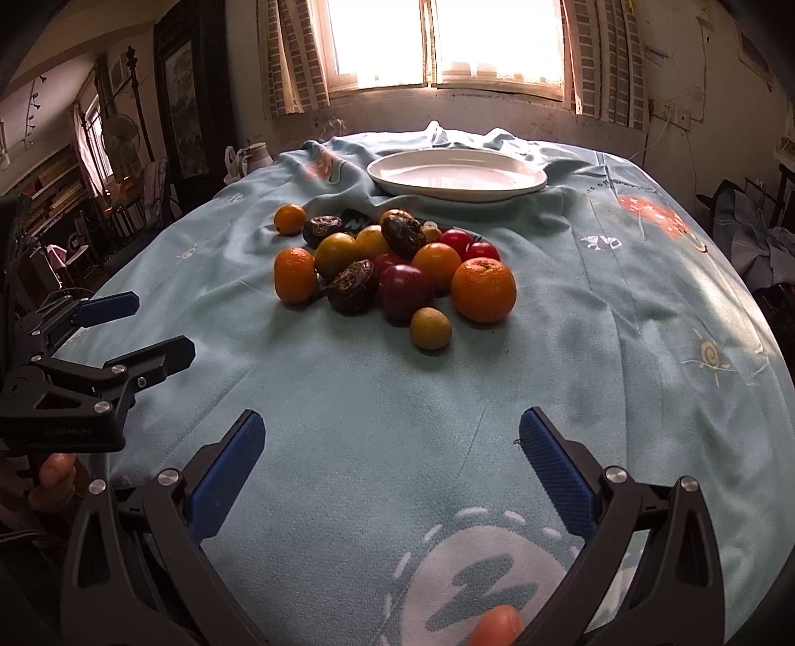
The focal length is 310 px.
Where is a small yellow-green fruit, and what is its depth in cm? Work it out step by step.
Pixel: (430, 328)
Edges: (431, 307), (431, 350)
Size in the image = 350 - 307 = 43 px
Actual size ≈ 2.6 cm
Distance from the camera = focal length × actual size / size in the image = 310 × 2.6 / 43 = 18.7 cm
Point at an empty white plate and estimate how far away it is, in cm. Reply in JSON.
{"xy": [457, 175], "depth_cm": 42.4}
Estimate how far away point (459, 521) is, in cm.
10.5
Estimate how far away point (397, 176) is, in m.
0.430
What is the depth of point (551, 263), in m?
0.226
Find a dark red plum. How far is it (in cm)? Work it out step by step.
Pixel: (405, 291)
Edges: (381, 308), (425, 274)
Size in the image = √((425 - 381)² + (308 - 274)²) = 56 px
Actual size ≈ 3.6 cm
Distance from the camera = focal length × actual size / size in the image = 310 × 3.6 / 56 = 19.9 cm
